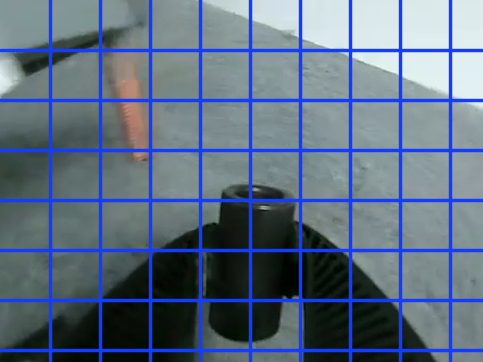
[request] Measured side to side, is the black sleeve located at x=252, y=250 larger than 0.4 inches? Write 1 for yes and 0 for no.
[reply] 1
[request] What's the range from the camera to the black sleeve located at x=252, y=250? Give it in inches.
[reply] Approx. 4.6 inches.
